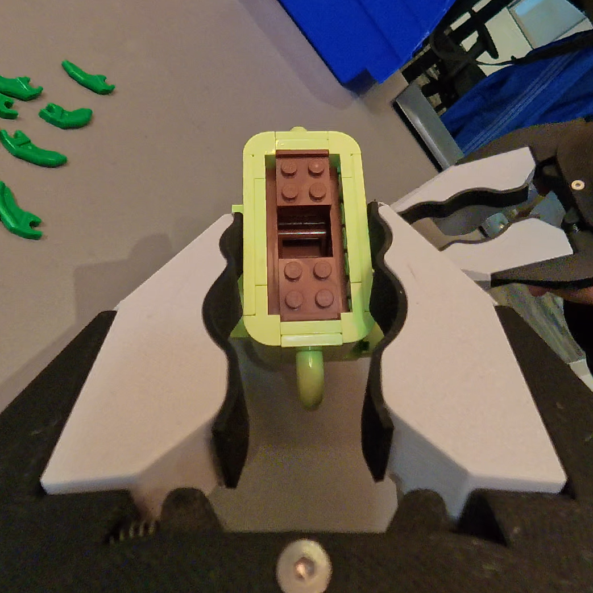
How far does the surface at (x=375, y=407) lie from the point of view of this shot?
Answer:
0.083 m
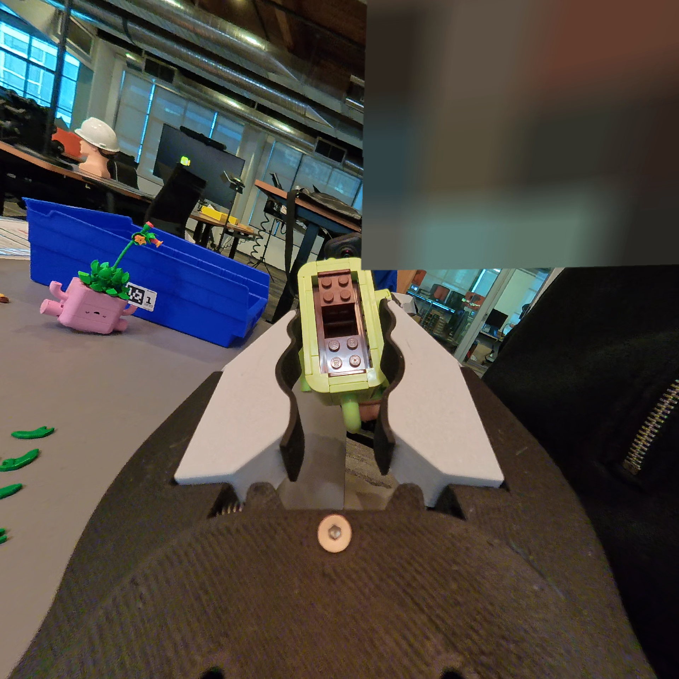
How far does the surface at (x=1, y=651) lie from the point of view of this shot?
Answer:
0.110 m
